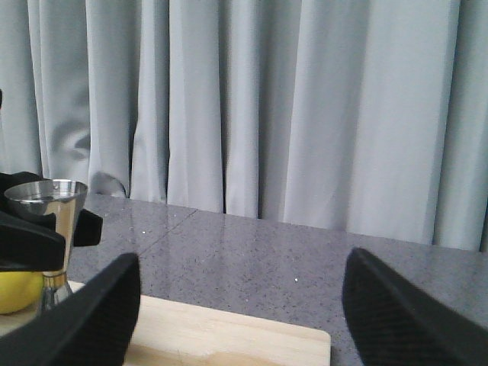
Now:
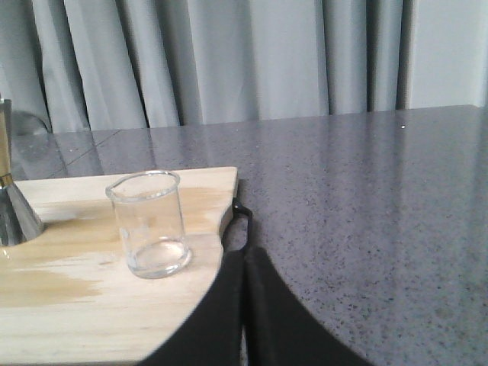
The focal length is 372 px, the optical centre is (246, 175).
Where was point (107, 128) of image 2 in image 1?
[184, 205]
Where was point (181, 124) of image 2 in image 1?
[259, 217]
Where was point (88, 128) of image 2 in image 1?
[164, 201]
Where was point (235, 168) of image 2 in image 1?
[328, 336]
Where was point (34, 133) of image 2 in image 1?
[112, 194]
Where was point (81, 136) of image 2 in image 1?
[157, 211]
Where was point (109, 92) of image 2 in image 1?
[193, 171]
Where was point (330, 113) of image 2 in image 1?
[434, 243]
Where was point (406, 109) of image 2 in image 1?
out of view
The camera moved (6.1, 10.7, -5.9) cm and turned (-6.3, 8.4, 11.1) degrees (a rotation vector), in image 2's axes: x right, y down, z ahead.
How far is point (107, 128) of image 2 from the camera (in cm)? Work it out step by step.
Match in image 1: (184, 205)
Lens distortion: small
Corrected for the turn = (184, 205) rotated by (6.3, -8.4, -11.1) degrees = (130, 182)
Disparity in y = 182 - 128 = 54 px
Pixels from centre = 182 - 175 = 7 px
Depth = (focal length * move down - pixels from centre * move ahead) / disparity = (372 * 10.7 - 7 * (-5.9)) / 54 = (3980.4 - (-41.3)) / 54 = 4021.7 / 54 = 74.5 cm
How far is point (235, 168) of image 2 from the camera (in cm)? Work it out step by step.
Match in image 1: (328, 336)
Lens distortion: small
Corrected for the turn = (328, 336) rotated by (6.3, -8.4, -11.1) degrees = (294, 274)
Disparity in y = 274 - 168 = 106 px
Pixels from centre = 274 - 175 = 99 px
Depth = (focal length * move down - pixels from centre * move ahead) / disparity = (372 * 10.7 - 99 * (-5.9)) / 106 = (3980.4 - (-584.1)) / 106 = 4564.5 / 106 = 43.1 cm
